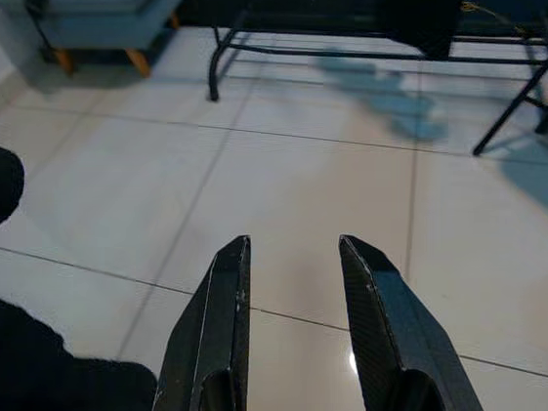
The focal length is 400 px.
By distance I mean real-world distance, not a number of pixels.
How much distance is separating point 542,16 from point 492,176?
571 millimetres

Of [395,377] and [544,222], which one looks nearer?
[395,377]

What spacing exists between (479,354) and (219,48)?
106.0cm

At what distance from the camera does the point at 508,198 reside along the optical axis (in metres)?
0.932

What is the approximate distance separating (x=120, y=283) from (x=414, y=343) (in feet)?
2.973

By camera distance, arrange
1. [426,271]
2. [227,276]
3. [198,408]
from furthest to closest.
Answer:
[426,271] → [227,276] → [198,408]

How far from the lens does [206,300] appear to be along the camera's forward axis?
0.080 m

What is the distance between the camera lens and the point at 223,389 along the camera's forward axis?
0.067 m

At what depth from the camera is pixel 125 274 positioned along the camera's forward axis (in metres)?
0.895

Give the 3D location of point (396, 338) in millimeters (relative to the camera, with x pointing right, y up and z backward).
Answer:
(22, -24, -71)

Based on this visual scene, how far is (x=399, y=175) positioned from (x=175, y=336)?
99.2cm

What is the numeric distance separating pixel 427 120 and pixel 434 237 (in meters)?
0.402

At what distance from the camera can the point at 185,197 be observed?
101.9 centimetres

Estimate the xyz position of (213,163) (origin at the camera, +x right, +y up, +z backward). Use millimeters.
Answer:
(-169, 118, -1088)

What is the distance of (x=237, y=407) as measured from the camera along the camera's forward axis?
70 mm

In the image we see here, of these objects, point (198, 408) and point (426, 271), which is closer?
point (198, 408)

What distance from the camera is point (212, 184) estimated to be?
1039 mm

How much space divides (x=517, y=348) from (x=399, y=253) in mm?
268

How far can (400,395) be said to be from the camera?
71 millimetres

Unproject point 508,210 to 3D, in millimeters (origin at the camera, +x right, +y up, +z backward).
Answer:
(537, -11, -914)

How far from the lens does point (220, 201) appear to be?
1001 mm

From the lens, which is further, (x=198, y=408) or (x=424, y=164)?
(x=424, y=164)

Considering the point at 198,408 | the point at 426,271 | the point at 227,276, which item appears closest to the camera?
the point at 198,408
